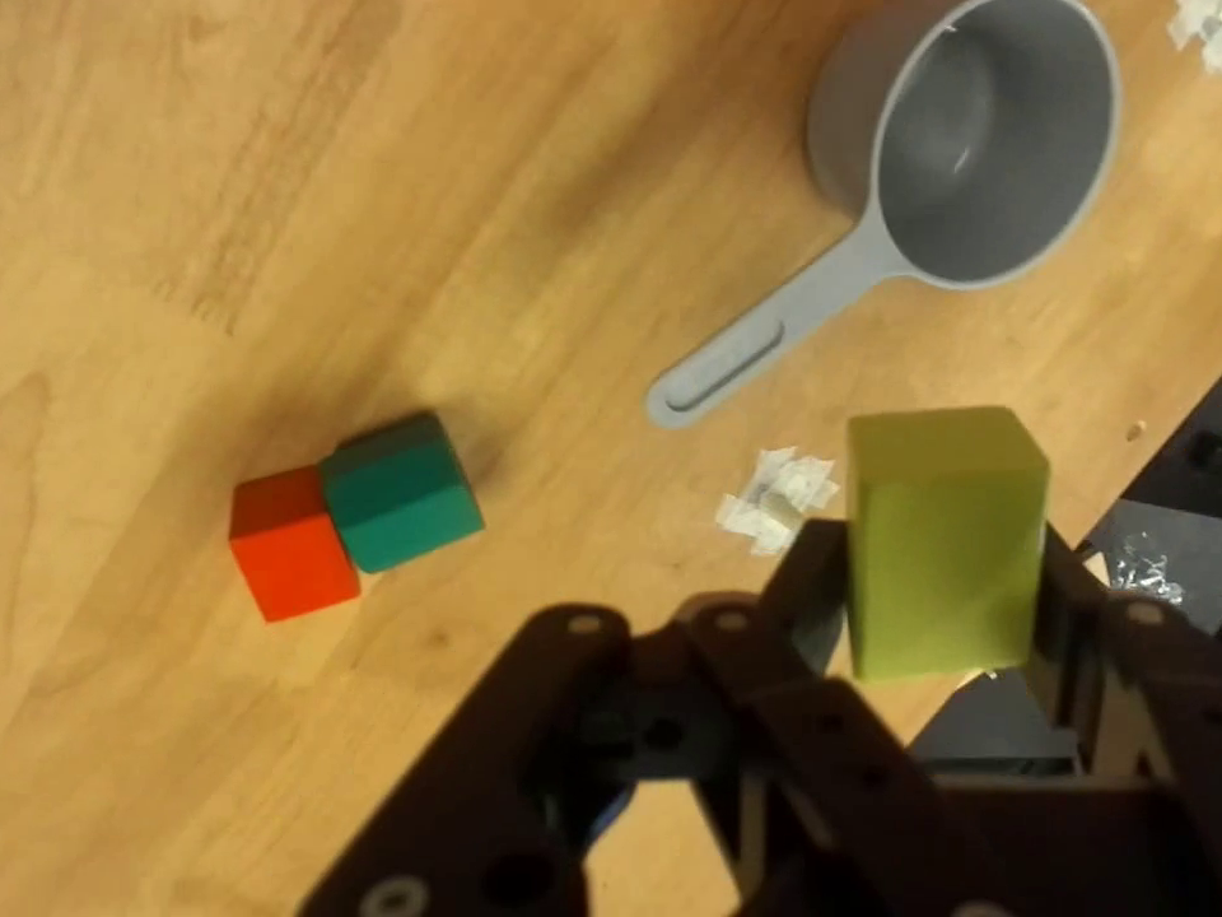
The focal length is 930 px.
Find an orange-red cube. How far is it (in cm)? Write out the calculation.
Location: (295, 547)
Endpoints: (262, 479), (313, 611)
Apparent span = sqrt((313 - 262)^2 + (611 - 479)^2) = 142 px
Real span ≈ 4.4 cm
Distance = focal length * real span / apparent span = 930 * 4.4 / 142 = 28.8 cm
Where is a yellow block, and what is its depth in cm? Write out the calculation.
Location: (946, 562)
Endpoints: (947, 410), (951, 674)
Apparent span = sqrt((951 - 947)^2 + (674 - 410)^2) = 264 px
Real span ≈ 4.2 cm
Distance = focal length * real span / apparent span = 930 * 4.2 / 264 = 14.8 cm
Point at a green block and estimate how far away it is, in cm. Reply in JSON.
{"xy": [400, 496], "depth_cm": 27.8}
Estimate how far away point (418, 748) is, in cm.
36.9
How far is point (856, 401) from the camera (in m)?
0.373
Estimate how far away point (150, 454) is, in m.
0.276
